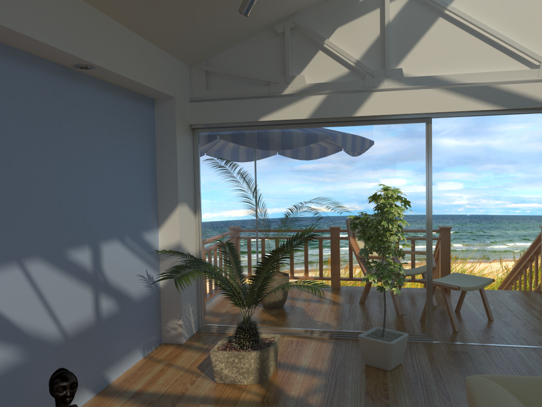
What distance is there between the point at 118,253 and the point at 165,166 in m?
0.97

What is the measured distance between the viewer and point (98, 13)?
2.97 m

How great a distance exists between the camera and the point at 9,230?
8.15 feet

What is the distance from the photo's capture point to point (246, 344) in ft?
11.3

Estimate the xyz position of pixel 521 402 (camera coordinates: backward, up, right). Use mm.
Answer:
(-1736, -735, 925)

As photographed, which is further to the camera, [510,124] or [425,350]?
[510,124]

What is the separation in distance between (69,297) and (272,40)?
9.22 ft

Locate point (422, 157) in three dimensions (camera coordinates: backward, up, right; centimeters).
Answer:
(-413, 40, 133)

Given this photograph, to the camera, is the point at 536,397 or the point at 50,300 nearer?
the point at 536,397

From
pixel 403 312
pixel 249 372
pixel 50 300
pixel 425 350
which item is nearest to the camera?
pixel 50 300

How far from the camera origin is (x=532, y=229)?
9828 millimetres

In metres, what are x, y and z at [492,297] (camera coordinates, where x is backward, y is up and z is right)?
(-5.63, -1.13, 2.66)

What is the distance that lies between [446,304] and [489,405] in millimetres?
2978

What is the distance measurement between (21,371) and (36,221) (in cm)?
82

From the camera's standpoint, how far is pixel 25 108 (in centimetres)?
261

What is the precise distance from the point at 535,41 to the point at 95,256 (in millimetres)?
3858

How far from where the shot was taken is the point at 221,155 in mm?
4510

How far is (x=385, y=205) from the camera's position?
12.0 ft

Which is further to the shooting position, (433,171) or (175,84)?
(433,171)

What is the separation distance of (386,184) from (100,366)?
2.75 metres

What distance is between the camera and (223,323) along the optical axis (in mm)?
4596

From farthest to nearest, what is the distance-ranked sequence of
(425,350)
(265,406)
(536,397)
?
(425,350) > (265,406) > (536,397)

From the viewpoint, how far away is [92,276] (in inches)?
127
